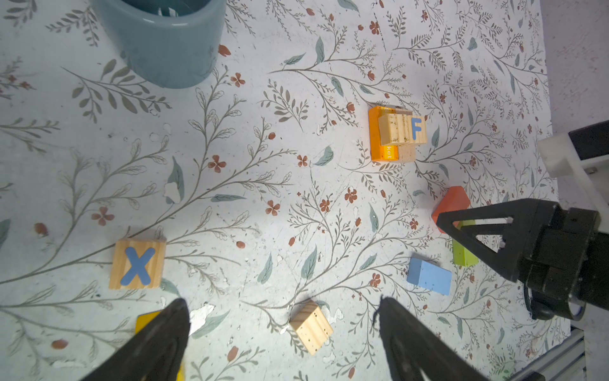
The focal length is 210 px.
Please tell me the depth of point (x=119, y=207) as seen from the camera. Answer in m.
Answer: ~0.159m
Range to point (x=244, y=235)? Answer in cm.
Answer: ~19.3cm
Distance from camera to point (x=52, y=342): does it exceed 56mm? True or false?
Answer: True
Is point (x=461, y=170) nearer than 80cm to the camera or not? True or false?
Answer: True
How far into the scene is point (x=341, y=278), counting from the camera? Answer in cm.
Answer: ~23.0cm
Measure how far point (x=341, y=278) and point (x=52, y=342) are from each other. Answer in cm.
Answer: ~23.1cm
